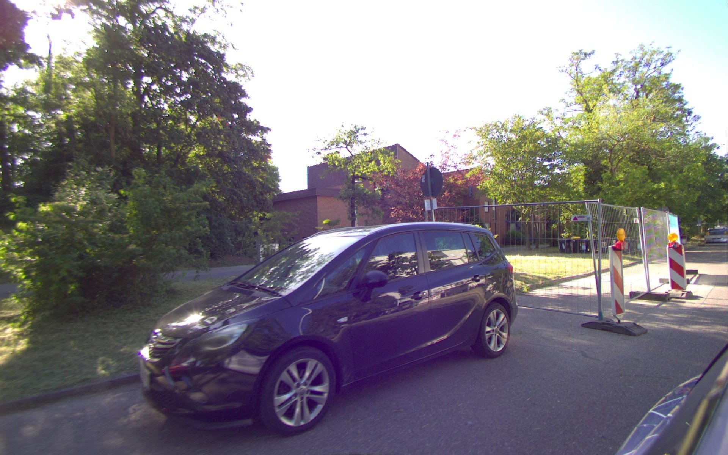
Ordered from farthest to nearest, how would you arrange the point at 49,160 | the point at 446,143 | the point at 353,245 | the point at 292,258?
the point at 49,160 → the point at 446,143 → the point at 292,258 → the point at 353,245

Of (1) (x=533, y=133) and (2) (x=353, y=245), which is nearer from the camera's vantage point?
(2) (x=353, y=245)

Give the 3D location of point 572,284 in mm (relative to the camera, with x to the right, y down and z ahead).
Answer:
(5957, 1665, 10523)

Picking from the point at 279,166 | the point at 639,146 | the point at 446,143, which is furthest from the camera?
the point at 279,166

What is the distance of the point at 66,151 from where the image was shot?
51.3 ft

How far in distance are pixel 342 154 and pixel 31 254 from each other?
34.1 feet

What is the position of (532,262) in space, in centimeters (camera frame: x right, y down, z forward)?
(748, 165, 1624)

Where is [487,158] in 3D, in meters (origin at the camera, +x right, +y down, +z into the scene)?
(8.91, -4.34, 26.17)

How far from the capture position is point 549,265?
15106 millimetres

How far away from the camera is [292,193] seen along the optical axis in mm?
29660

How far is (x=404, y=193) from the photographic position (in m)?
11.9

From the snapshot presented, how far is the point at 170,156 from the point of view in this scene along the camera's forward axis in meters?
19.9

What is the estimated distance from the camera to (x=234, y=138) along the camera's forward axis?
18702 millimetres

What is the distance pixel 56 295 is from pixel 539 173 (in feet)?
97.3

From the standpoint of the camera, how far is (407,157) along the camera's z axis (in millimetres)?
31938

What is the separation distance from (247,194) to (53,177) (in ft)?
29.2

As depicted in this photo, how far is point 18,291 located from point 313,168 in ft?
110

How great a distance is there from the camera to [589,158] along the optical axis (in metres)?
27.6

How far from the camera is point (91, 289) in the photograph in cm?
737

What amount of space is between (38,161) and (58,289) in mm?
18897

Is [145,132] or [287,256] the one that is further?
[145,132]

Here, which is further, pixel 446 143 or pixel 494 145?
pixel 494 145

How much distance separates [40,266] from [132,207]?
60.8 inches
